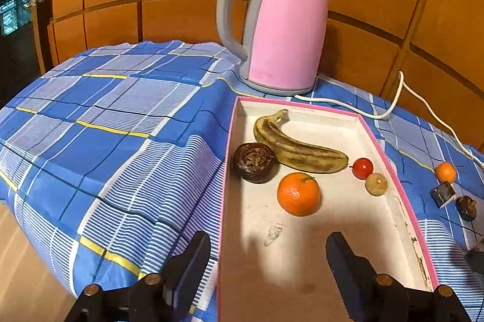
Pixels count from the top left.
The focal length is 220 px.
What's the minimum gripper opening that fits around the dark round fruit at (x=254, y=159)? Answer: 1.6 inches
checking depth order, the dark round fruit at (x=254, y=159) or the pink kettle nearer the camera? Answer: That would be the dark round fruit.
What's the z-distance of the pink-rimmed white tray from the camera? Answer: Around 5.5 inches.
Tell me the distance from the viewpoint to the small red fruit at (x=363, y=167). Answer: Approximately 9.5 inches.
